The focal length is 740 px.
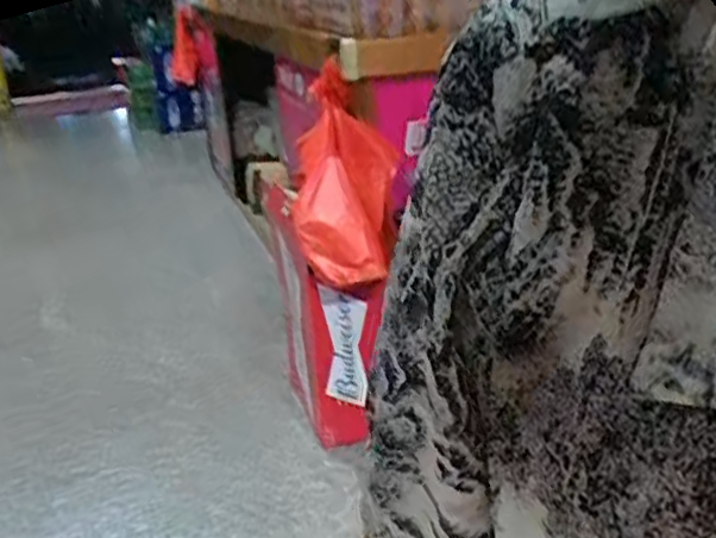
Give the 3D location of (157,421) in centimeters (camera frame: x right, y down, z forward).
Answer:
(-33.8, 25.8, 125.3)

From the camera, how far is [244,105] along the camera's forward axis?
1858mm

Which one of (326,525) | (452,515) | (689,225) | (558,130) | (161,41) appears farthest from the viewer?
(161,41)

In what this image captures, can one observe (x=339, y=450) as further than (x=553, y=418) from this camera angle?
Yes

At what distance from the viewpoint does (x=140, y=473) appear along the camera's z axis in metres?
1.174

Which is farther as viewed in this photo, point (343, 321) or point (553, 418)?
point (343, 321)

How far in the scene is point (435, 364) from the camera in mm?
240

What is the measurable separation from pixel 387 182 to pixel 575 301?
34.74 inches

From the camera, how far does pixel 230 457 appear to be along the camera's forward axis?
1.204m

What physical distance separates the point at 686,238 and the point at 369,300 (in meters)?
0.943

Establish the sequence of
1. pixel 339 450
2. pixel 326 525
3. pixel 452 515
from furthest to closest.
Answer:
1. pixel 339 450
2. pixel 326 525
3. pixel 452 515

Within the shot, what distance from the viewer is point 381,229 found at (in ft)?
3.605

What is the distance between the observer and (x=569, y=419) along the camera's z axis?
0.226 metres

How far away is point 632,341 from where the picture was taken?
0.210 meters

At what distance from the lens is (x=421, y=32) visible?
1092 mm

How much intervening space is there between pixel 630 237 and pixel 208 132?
1901 millimetres

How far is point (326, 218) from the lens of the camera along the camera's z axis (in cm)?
104.3

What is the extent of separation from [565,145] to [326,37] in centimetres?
85.7

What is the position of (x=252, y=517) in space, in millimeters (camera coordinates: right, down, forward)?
(-157, 369, 1106)

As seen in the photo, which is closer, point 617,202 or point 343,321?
point 617,202

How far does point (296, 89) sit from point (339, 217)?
0.323 m

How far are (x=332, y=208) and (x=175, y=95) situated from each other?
959mm

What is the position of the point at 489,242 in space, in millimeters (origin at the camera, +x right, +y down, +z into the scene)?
(41, -8, 233)
